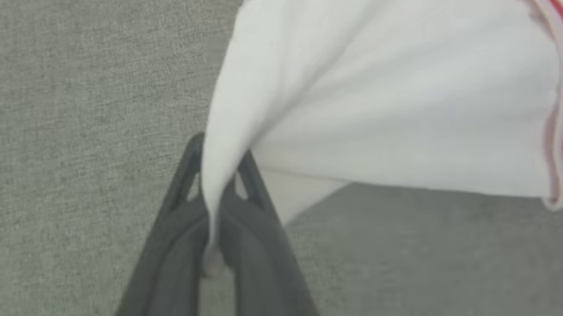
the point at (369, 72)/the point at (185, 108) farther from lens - the point at (185, 108)
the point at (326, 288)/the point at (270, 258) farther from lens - the point at (326, 288)
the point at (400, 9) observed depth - 16.5cm
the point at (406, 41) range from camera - 15.9cm
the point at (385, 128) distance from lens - 15.3cm
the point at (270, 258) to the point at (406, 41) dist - 11.8cm
